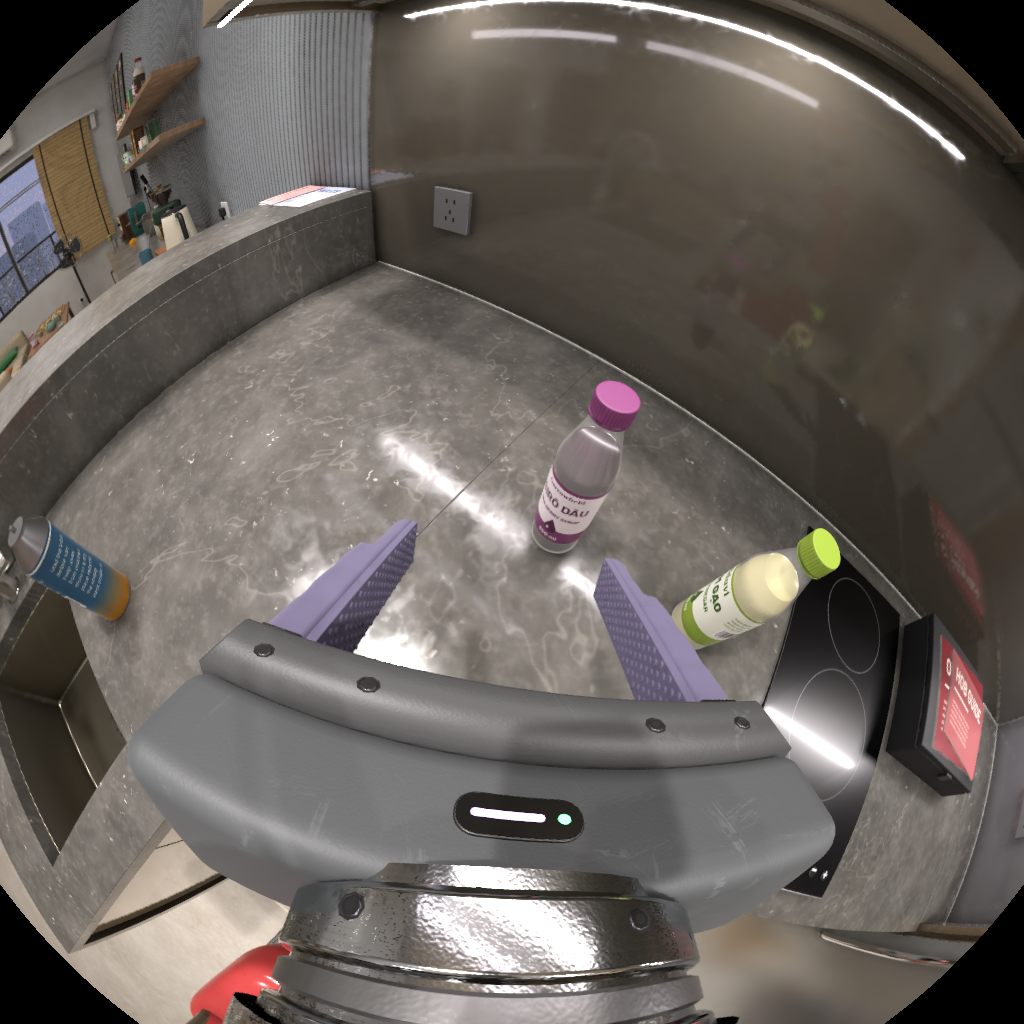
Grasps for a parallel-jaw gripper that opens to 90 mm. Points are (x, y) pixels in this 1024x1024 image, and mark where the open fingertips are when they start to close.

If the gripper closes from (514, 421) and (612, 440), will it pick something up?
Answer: No

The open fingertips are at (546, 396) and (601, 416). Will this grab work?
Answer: No

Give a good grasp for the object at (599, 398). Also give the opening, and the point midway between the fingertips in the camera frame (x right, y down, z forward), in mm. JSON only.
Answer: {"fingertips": [[572, 410], [638, 441]], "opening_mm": 55, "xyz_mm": [70, -65, 276]}

